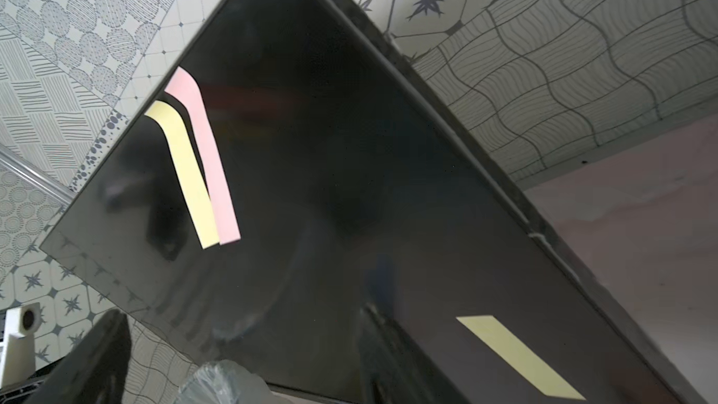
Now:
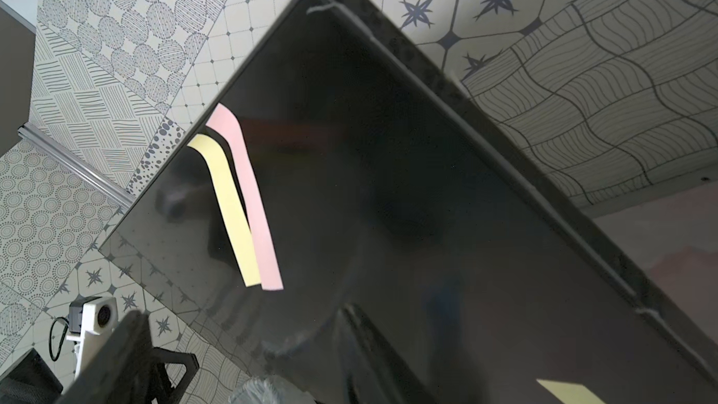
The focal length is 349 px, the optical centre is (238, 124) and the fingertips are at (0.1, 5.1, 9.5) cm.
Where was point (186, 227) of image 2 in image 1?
[126, 219]
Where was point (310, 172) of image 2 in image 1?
[266, 145]
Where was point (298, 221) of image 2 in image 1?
[253, 195]
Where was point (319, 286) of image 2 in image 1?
[269, 267]
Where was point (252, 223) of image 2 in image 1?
[210, 185]
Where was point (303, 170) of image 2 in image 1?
[260, 143]
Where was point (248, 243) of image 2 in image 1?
[206, 206]
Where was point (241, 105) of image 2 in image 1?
[201, 69]
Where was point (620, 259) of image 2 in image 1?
[519, 196]
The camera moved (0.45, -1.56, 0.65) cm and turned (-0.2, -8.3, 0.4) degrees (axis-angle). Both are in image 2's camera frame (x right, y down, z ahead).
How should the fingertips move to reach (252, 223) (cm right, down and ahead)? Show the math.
In image 1: (210, 185)
Lens distortion: small
With the camera's turn undone = (210, 185) rotated by (0.2, 8.3, -0.4) degrees = (261, 184)
Disparity in y = 184 - 223 = -39 px
Pixels from centre = 184 - 124 = 60 px
Depth = (focal length · move down - pixels from centre · move ahead) / disparity = (349 · (-1.56) - 60 · 0.65) / (-39) = (-544.44 - 39) / (-39) = -583.44 / (-39) = 15.0 cm
Right of the camera ≈ 0.6 cm
Down from the camera ≈ 3.9 cm
From the fingertips = (right, down, depth) - fingertips = (0.6, 3.9, 15.0) - (0.1, 5.1, 9.5) = (0.5, -1.2, 5.5) cm
If I closed now, would that point be between the fingertips? no
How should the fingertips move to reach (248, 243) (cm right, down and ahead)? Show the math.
In image 1: (206, 206)
Lens distortion: small
With the camera's turn undone = (206, 206) rotated by (0.2, 8.3, -0.4) degrees = (257, 205)
Disparity in y = 205 - 243 = -38 px
Pixels from centre = 205 - 124 = 81 px
Depth = (focal length · move down - pixels from centre · move ahead) / disparity = (349 · (-1.56) - 81 · 0.65) / (-38) = (-544.44 - 52.65) / (-38) = -597.09 / (-38) = 15.7 cm
Right of the camera ≈ 0.4 cm
Down from the camera ≈ 5.0 cm
From the fingertips = (right, down, depth) - fingertips = (0.4, 5.0, 15.7) - (0.1, 5.1, 9.5) = (0.3, -0.1, 6.2) cm
If I closed now, would that point be between the fingertips? no
